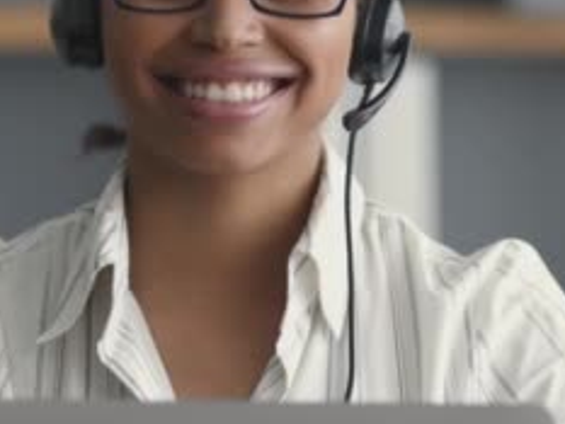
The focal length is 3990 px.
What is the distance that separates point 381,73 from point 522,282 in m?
0.18

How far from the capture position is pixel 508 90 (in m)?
5.64

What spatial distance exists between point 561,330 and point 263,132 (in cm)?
24

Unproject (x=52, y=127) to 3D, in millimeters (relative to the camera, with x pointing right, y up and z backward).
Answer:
(-325, 120, -5619)

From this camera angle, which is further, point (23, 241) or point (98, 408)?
point (23, 241)

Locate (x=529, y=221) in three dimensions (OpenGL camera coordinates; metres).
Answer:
(0.35, -0.01, -5.63)

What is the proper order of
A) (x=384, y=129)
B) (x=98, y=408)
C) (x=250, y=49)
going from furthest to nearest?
1. (x=384, y=129)
2. (x=250, y=49)
3. (x=98, y=408)

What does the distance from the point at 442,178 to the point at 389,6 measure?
2903 millimetres

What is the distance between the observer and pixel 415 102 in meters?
5.12

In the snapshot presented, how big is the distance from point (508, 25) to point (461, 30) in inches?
2.4

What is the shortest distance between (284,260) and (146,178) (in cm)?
11

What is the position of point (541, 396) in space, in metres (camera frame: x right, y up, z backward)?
(0.17, -0.12, -2.59)

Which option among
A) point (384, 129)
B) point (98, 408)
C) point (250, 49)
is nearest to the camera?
point (98, 408)

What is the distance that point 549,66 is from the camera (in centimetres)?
563

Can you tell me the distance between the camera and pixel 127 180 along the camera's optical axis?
277 cm

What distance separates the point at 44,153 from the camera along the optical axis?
562cm

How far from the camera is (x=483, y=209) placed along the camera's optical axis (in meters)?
5.65

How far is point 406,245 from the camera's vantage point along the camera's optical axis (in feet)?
9.17

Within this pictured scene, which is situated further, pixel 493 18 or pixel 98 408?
pixel 493 18

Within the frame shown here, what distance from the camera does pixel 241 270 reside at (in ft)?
8.95

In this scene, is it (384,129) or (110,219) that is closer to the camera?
(110,219)

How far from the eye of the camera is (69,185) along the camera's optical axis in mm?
5617

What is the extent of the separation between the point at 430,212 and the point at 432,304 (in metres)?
2.52
